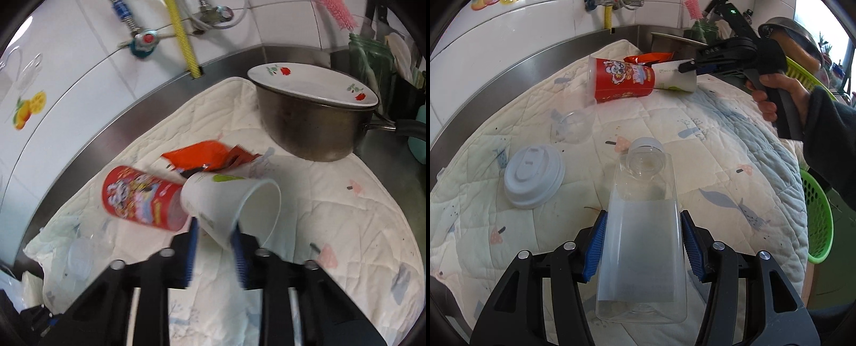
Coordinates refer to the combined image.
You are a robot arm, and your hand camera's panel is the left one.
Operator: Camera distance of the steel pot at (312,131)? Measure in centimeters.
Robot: 15.2 centimeters
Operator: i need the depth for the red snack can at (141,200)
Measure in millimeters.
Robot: 165 millimeters
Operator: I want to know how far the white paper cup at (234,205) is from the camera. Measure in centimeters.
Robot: 11.2 centimeters
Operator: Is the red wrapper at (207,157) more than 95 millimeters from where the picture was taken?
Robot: Yes
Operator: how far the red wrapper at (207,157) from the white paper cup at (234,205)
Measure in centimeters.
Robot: 7.1 centimeters
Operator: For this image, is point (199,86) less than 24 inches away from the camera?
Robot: Yes
